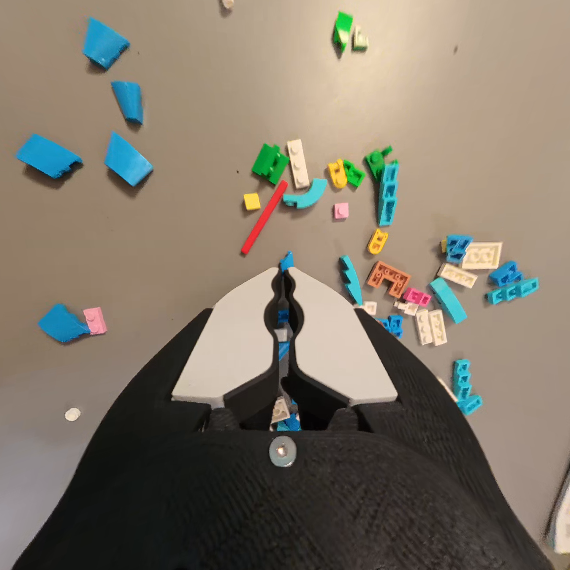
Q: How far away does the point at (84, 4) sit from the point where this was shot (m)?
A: Along the camera's viewing axis, the point at (84, 4) is 0.118 m out.
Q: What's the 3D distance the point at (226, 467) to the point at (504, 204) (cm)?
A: Measured in 3D, the distance from the point at (226, 467) to the point at (504, 204) is 20.3 cm.
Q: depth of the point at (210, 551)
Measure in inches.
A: The point at (210, 551) lies at roughly 1.5 in from the camera.
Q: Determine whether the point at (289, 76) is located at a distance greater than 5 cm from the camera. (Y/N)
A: Y
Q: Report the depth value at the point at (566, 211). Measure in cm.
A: The point at (566, 211) is at a depth of 15.5 cm.
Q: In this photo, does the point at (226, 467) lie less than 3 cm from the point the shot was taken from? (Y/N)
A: N
